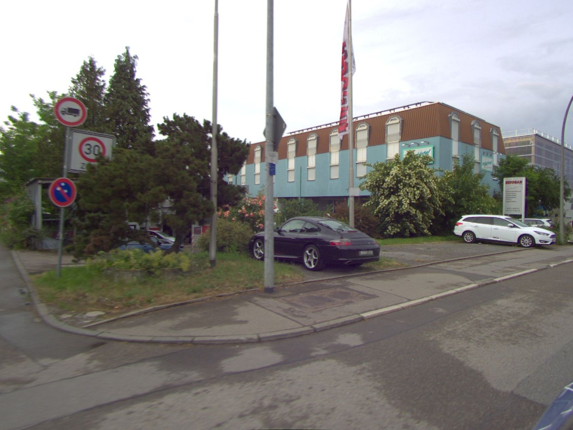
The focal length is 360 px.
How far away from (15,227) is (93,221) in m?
9.29

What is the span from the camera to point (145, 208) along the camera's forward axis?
7069mm

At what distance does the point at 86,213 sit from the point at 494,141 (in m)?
40.1

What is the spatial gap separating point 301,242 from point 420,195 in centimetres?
1419

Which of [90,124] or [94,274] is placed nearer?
[94,274]

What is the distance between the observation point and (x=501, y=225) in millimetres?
17462

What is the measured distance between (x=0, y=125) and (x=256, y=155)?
3116 cm

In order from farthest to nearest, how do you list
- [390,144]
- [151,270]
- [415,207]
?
[390,144], [415,207], [151,270]

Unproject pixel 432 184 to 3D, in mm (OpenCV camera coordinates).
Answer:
(8584, -1725, 20835)

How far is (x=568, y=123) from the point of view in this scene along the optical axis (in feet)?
61.7

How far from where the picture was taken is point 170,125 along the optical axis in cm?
915

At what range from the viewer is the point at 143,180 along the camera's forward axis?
23.1 ft

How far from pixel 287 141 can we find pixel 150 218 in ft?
130

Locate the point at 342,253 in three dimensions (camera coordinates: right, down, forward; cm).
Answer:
(129, 84, 817)

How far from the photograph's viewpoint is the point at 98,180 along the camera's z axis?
7004 mm

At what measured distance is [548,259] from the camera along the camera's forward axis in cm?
1229

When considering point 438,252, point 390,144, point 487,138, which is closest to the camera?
point 438,252

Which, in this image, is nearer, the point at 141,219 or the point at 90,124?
the point at 141,219

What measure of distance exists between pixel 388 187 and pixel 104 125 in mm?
18553

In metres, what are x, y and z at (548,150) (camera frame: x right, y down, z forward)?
(36.43, -8.60, 48.85)

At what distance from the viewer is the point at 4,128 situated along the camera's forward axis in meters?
24.0

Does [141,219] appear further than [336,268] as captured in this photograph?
No

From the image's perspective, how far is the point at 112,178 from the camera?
685 cm
